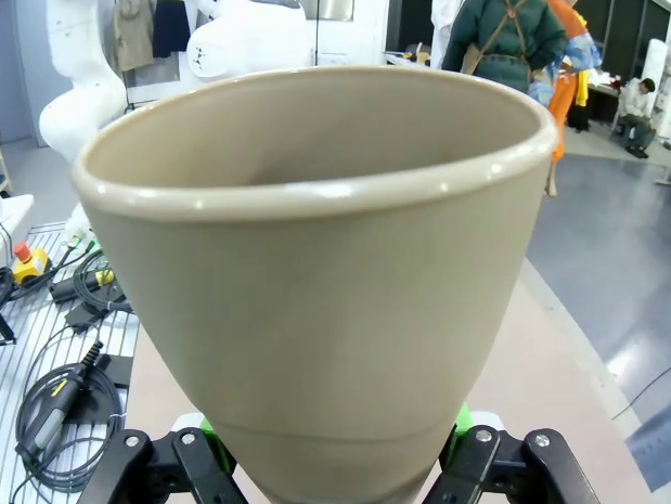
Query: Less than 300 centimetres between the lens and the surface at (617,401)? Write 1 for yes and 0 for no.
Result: 1
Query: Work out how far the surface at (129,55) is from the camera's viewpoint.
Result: I'd say 313 centimetres.
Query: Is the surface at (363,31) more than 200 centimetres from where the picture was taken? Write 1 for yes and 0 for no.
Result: 1
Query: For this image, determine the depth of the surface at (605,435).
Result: 38 centimetres, roughly.
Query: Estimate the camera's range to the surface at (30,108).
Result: I'd say 311 centimetres.
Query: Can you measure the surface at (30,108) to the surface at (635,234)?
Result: Just about 580 centimetres.
